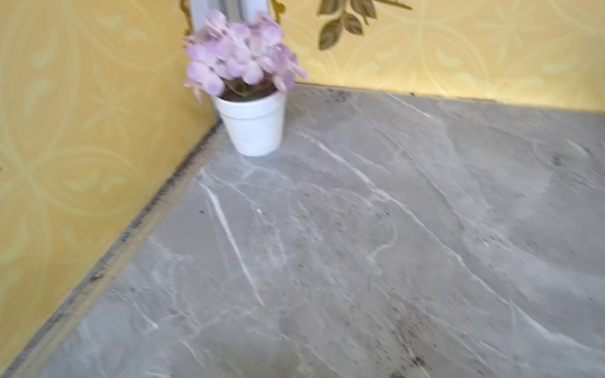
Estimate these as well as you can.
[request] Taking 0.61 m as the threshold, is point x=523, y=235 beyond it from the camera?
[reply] nope
